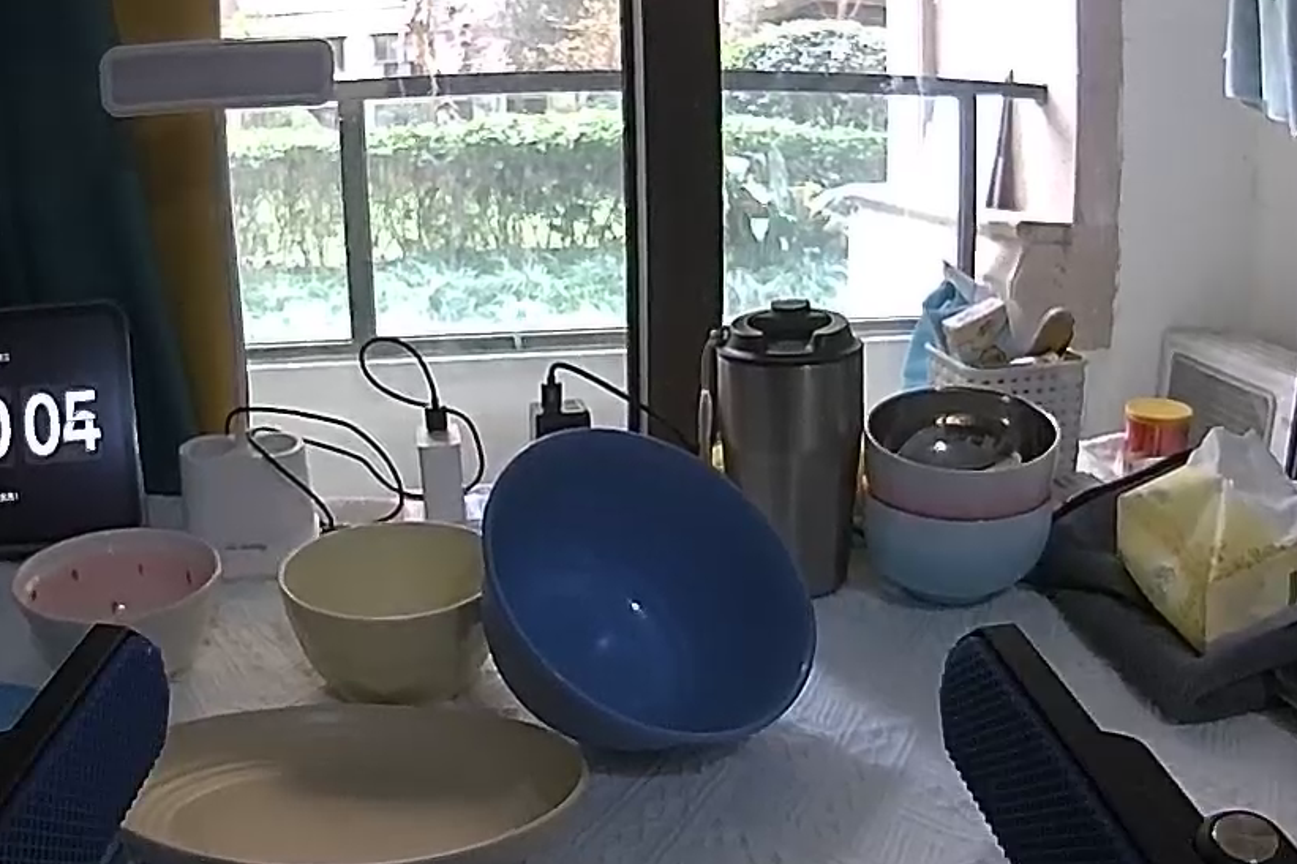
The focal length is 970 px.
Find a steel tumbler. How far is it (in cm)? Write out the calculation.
Pixel: (787, 430)
Edges: (721, 448), (858, 448)
Size in the image = 858 - 721 = 137 px
Real size ≈ 7.8 cm
Depth = focal length × real size / size in the image = 970 × 7.8 / 137 = 55.2 cm
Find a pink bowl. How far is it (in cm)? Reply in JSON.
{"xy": [117, 588], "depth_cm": 51.7}
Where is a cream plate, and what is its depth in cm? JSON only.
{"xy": [353, 800], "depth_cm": 38.0}
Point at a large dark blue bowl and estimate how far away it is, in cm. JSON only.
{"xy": [646, 588], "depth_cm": 47.8}
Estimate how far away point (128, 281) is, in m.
0.645
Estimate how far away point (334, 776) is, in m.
0.396
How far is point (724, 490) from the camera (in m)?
0.476
